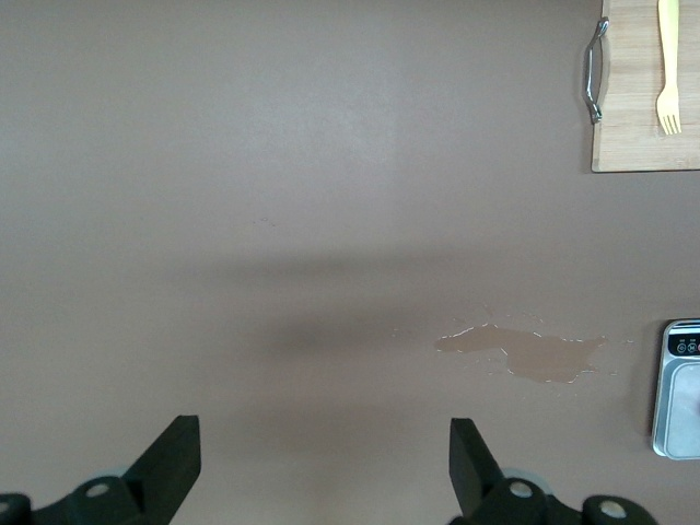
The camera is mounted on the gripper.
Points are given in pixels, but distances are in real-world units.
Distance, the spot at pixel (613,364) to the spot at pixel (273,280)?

48.4 centimetres

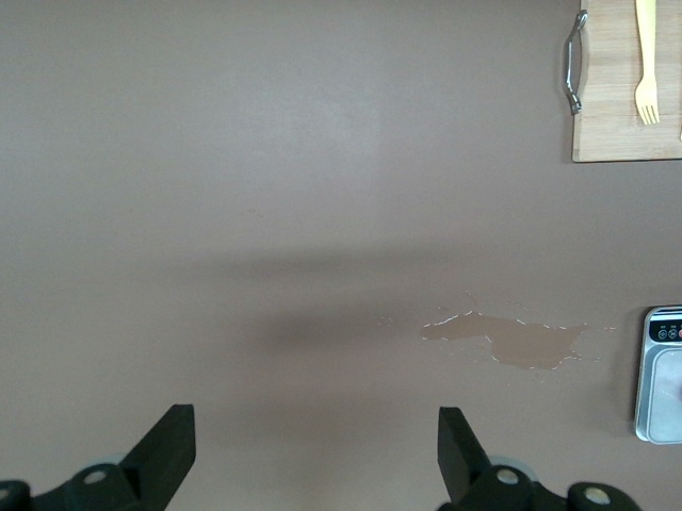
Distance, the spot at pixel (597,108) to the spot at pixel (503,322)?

29.9 centimetres

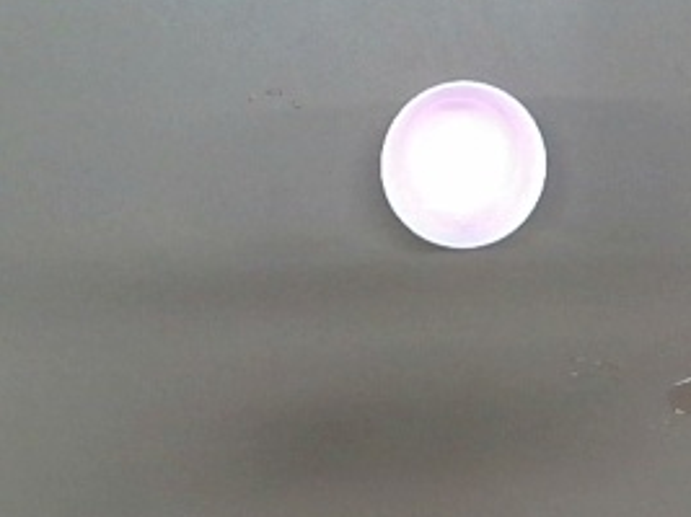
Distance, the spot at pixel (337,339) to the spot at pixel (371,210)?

7.6 centimetres

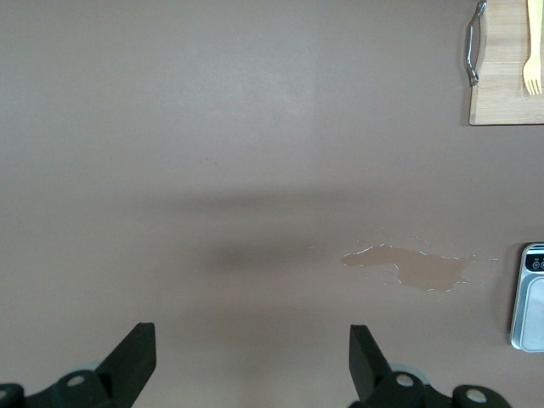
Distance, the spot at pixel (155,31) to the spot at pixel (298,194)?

32.2 centimetres

